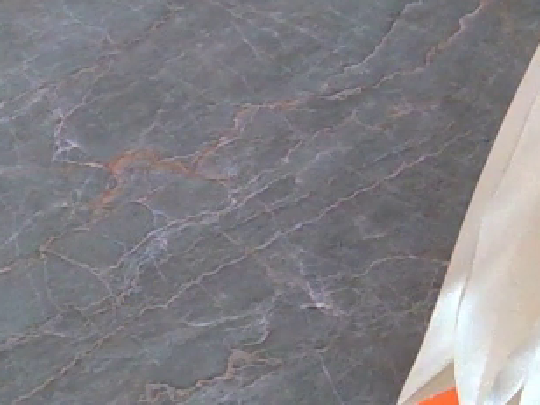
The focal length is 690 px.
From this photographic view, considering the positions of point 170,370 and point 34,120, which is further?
point 34,120

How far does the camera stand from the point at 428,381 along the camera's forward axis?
158 millimetres

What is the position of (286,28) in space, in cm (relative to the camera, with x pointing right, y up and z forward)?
(0.6, 6.9, 27.4)

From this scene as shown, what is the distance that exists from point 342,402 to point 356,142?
0.093 metres

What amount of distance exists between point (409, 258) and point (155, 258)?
0.242ft

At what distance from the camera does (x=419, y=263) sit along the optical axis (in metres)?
0.200

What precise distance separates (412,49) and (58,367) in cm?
17.4

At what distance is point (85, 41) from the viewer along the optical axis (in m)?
0.269

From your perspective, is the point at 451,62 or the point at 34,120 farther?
the point at 451,62

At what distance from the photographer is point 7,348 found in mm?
179

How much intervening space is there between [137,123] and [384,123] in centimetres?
8.5

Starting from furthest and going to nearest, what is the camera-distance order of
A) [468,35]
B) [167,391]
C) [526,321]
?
1. [468,35]
2. [167,391]
3. [526,321]

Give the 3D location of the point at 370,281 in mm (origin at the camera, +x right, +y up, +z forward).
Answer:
(28, -22, 195)

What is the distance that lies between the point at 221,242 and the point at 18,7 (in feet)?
0.508

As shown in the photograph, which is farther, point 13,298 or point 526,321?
point 13,298

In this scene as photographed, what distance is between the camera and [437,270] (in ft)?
0.653

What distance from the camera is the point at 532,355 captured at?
143 millimetres

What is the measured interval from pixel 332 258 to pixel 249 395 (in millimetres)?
49

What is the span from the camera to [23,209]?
211 millimetres

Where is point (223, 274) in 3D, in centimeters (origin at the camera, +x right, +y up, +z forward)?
(-1.4, -2.1, 19.6)

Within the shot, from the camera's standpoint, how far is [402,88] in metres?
0.251

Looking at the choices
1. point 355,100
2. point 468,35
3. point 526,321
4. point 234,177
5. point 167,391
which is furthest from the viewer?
point 468,35

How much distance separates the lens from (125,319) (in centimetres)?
18.5
